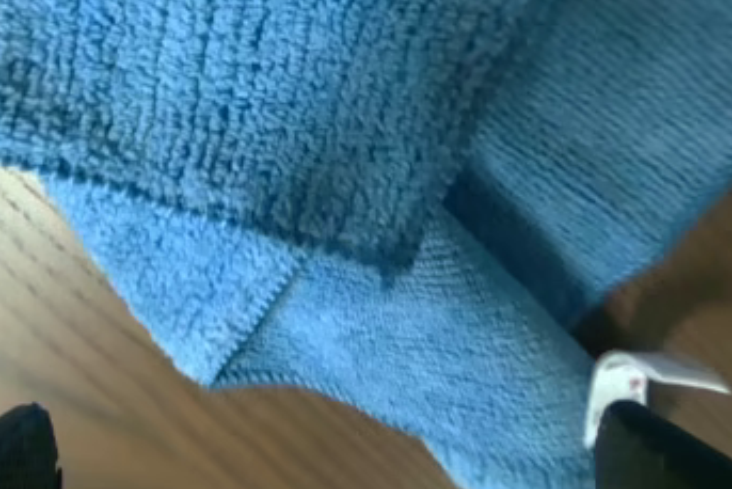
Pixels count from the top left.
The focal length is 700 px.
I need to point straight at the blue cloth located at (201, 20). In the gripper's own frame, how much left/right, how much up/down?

left 0.017 m and up 0.053 m

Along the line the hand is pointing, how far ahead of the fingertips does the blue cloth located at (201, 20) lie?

approximately 0.035 m

